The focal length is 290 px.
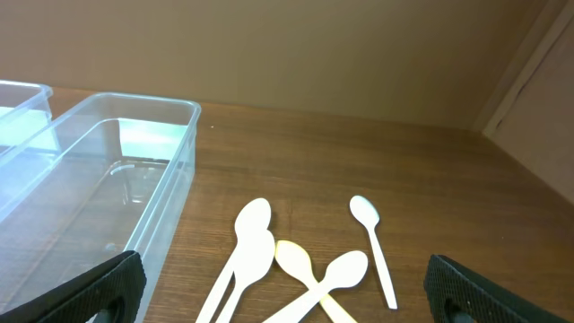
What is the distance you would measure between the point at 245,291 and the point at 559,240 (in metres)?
0.43

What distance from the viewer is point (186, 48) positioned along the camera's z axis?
54.3cm

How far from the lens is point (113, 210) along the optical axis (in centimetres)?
32.7

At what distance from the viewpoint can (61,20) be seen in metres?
0.51

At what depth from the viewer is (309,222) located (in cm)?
35.7

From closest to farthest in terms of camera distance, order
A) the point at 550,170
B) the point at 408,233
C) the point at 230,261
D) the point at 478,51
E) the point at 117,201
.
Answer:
the point at 230,261, the point at 117,201, the point at 408,233, the point at 550,170, the point at 478,51

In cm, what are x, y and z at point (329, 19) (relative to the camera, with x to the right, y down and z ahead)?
(8.2, -25.6, 52.4)

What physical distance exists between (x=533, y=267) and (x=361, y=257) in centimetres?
22.3

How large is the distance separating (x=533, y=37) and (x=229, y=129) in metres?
0.61

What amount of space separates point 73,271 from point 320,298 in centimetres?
22.5

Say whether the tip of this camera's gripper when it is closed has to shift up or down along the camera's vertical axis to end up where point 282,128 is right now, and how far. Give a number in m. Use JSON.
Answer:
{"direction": "up", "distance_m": 0.095}

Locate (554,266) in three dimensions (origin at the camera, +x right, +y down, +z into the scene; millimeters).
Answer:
(331, 129, 354)

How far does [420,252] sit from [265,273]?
189 mm

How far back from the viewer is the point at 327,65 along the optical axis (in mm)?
572

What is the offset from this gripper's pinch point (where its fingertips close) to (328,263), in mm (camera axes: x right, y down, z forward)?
(48, 75, 216)

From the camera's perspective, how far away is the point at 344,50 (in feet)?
1.83

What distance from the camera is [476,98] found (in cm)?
62.7

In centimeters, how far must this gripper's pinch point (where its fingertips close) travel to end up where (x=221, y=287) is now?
20.2

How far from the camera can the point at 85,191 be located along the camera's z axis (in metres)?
0.35

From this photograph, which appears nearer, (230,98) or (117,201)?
(117,201)

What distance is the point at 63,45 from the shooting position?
0.53m

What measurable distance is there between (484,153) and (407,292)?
433 mm

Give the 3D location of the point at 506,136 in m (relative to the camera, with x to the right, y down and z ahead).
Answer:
(0.481, -0.052, 0.624)

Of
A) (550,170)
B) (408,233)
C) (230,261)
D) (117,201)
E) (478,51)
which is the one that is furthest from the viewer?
(478,51)

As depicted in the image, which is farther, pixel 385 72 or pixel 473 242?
pixel 385 72

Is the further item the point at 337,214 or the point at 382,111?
the point at 382,111

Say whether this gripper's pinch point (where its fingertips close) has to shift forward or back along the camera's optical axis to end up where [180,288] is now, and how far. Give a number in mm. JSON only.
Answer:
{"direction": "forward", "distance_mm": 169}
